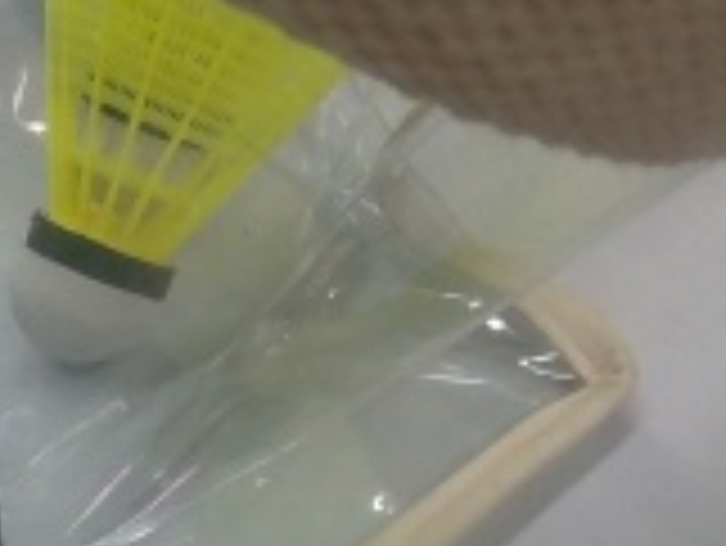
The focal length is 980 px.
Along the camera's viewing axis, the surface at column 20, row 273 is 17.4 cm out.
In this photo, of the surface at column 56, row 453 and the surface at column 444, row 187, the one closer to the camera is the surface at column 56, row 453.
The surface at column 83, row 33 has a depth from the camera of 16.3 cm.
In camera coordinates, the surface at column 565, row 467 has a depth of 17.4 cm.
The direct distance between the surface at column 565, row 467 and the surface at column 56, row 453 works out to 9.0 cm.
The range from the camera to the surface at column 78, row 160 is 16.6 cm.
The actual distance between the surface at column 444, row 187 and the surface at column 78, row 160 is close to 9.8 cm.
